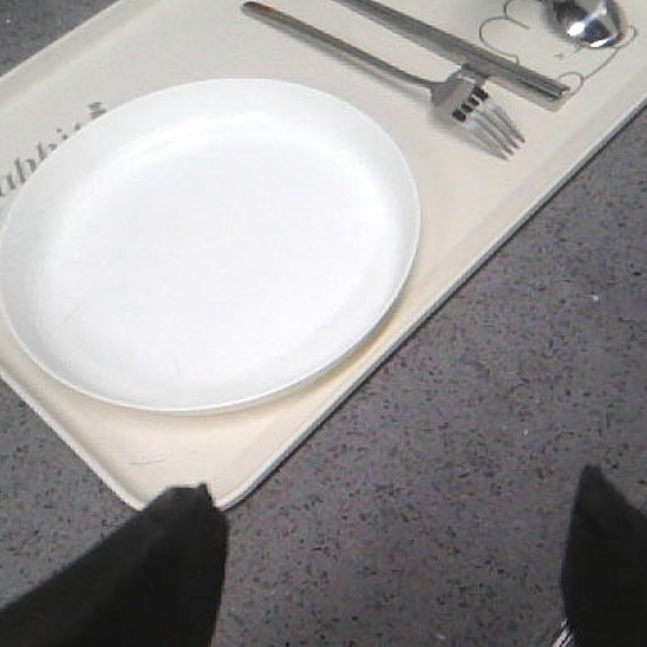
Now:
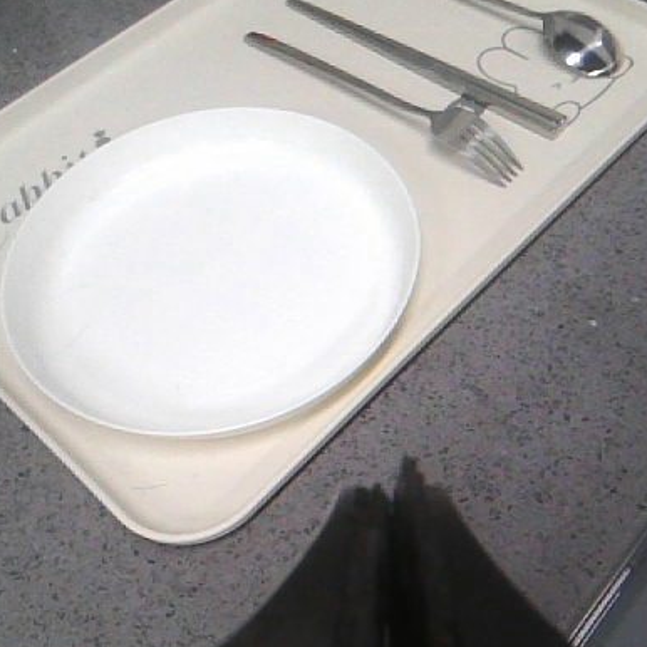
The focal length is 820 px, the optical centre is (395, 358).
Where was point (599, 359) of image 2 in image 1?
[601, 334]
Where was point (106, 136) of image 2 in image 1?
[101, 108]
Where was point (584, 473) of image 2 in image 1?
[585, 448]
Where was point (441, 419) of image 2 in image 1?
[441, 395]
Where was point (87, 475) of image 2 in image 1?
[86, 450]
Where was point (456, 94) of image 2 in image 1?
[457, 65]
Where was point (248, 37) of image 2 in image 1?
[246, 7]
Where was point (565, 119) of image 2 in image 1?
[568, 91]
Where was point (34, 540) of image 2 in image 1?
[33, 516]
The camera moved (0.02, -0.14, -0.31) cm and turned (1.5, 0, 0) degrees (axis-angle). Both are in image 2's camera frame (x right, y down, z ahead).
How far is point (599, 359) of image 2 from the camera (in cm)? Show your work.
Same point in image 1: (601, 334)
Lens distortion: small
With the camera's turn undone = (601, 334) rotated by (-1.5, 0, 0) degrees = (601, 355)
Disparity in y = 355 − 359 = -4 px, too small to triangulate
Depth ≈ 34.6 cm
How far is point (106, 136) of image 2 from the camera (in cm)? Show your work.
Same point in image 1: (101, 108)
Lens distortion: small
With the camera's turn undone = (101, 108) rotated by (-1.5, 0, 0) degrees = (103, 131)
Disparity in y = 131 − 136 = -5 px, too small to triangulate
Depth ≈ 43.5 cm
